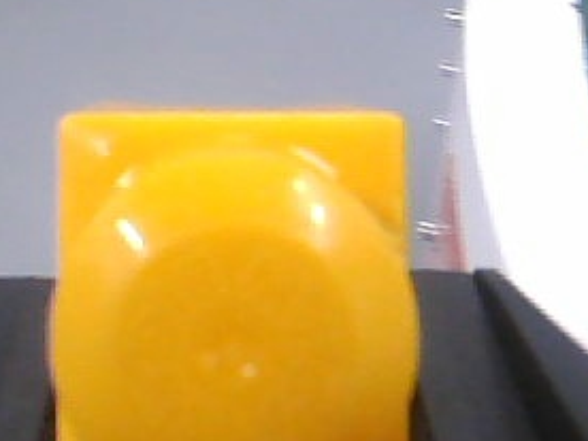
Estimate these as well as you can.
Along the camera's viewing axis, the yellow studded brick near 233,329 is 84 mm out.
The scene depth at pixel 578,82 is 526 mm.
Measured in 3D, the distance from the yellow studded brick near 233,329 to pixel 235,303 is 2 mm.
A straight line from pixel 20,269 to pixel 133,301 would be 1478 mm long.
The distance between the lens and pixel 145,58 is 1863 mm.
The z-distance from the camera to pixel 280,1 is 2014 mm.
